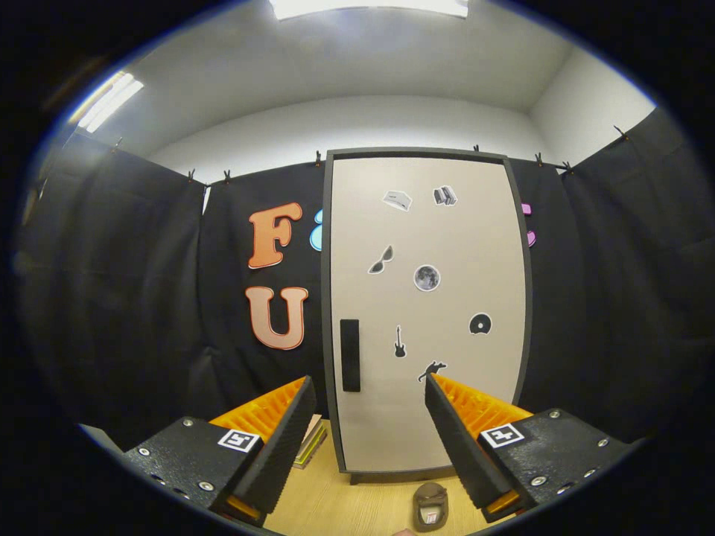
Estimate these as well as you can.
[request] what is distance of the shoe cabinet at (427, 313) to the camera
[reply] 37.9 cm
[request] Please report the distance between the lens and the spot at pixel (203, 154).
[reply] 172.3 cm
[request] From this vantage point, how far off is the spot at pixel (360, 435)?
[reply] 36.2 cm
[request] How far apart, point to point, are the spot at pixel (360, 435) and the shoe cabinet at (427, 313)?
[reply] 30.6 cm
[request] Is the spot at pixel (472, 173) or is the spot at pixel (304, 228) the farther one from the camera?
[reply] the spot at pixel (304, 228)
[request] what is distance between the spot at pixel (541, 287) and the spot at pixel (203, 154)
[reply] 277.9 cm
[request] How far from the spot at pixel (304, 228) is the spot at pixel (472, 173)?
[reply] 76.6 cm
